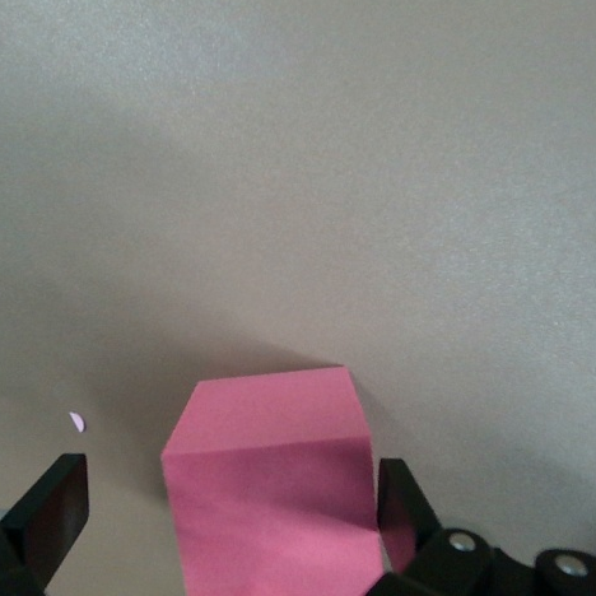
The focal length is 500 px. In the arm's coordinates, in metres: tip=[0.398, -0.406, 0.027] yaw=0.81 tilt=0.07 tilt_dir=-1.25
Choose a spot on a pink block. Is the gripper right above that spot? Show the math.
Pink block: pixel (268, 469)
Where the gripper would land: (234, 482)
Offset right in the picture ≈ 0.012 m
Offset up in the picture ≈ 0.019 m
Picture right, in the arm's axes = (cos(yaw), sin(yaw)) = (cos(0.81), sin(0.81)) = (0.689, 0.724)
Picture up, in the arm's axes = (-sin(yaw), cos(yaw)) = (-0.724, 0.689)
Move = offset right · picture right + offset up · picture up = 0.012 · (0.689, 0.724) + 0.019 · (-0.724, 0.689) = (-0.005, 0.022) m
Goal = tip + move = (0.398, -0.406) + (-0.005, 0.022) = (0.393, -0.384) m
Length of the move = √((-0.005)² + 0.022²) = 0.023 m
Lined up (within 0.02 m)? 0.023 ≥ 0.02, so no
